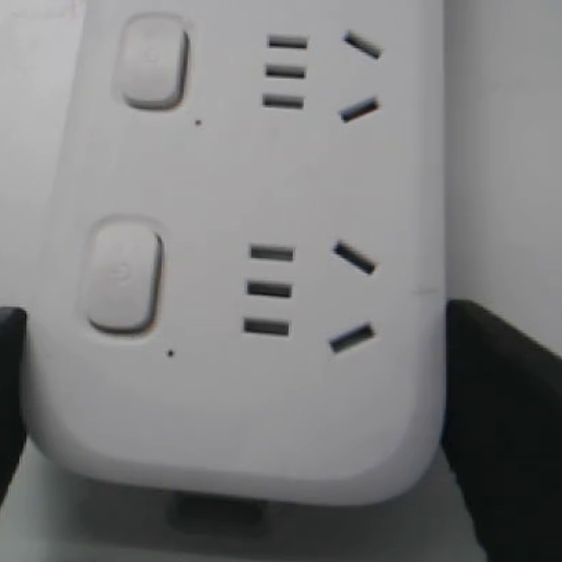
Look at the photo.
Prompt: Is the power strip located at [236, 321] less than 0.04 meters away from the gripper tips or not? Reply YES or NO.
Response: YES

